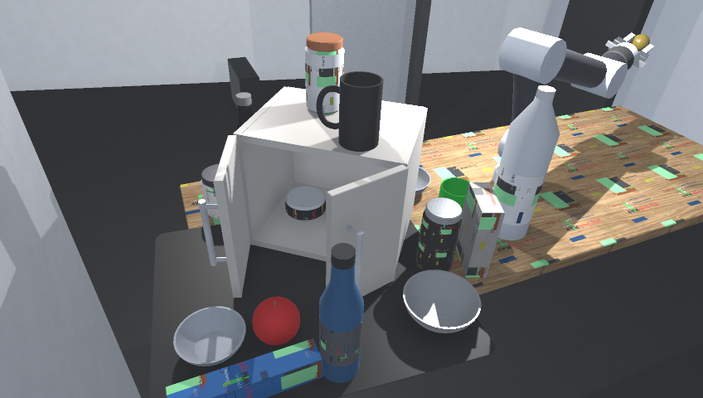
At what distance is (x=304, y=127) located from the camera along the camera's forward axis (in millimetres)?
781

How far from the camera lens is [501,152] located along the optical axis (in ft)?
3.490

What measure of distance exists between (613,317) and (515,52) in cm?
151.4

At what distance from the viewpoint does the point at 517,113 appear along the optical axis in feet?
3.127

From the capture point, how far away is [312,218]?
93.4cm

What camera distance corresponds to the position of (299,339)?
71.7 cm

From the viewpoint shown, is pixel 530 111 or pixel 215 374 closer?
pixel 215 374

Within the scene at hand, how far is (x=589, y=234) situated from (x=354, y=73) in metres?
0.624

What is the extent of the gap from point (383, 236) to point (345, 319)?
0.634ft

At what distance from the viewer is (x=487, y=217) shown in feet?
2.491

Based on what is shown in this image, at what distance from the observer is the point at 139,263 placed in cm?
205.0

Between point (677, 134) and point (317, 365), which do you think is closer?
point (317, 365)

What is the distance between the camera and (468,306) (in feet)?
2.494

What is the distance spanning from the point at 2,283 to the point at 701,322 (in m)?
2.353

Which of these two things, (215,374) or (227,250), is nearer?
(215,374)

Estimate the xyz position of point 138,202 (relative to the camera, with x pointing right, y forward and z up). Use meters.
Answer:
(-1.136, 2.415, -0.020)

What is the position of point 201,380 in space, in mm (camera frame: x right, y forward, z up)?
(-202, 606, -243)
